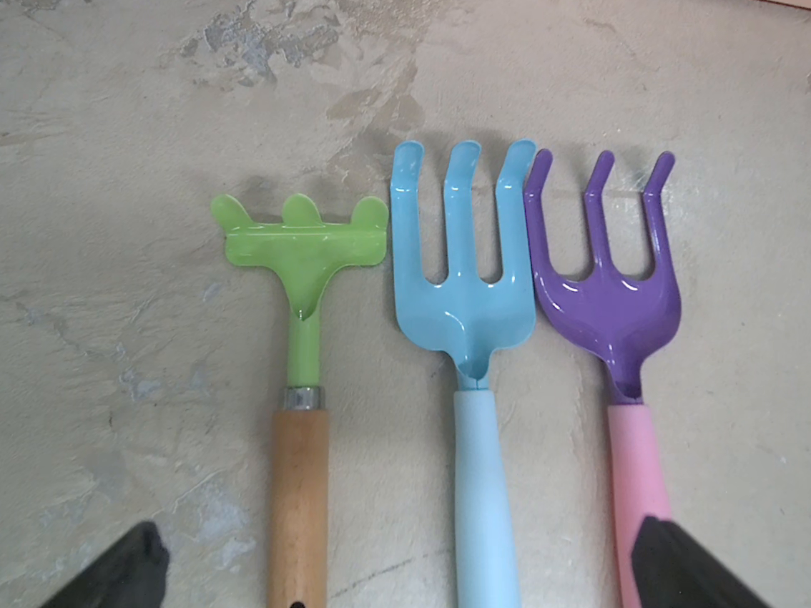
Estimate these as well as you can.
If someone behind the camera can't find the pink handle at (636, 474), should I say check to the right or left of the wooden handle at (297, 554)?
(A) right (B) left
(A) right
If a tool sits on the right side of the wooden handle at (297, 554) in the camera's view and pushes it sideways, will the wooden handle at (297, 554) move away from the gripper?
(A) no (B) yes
(B) yes
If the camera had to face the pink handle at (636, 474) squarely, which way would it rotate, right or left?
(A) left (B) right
(B) right
